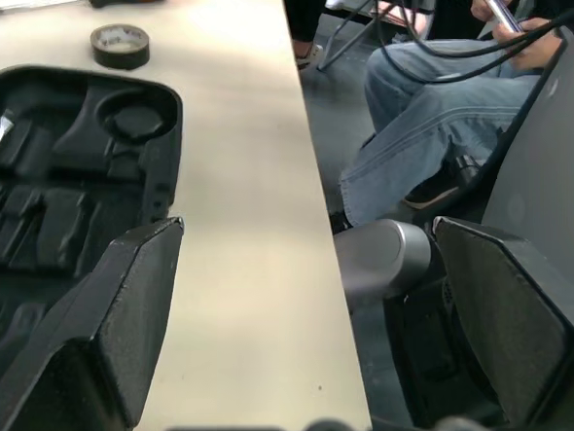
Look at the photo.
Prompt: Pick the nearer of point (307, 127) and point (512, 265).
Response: point (512, 265)

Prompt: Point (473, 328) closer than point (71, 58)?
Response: yes

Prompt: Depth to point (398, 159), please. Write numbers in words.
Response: eight hundred sixty-one millimetres

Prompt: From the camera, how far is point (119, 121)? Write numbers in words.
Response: two hundred seventy-two millimetres

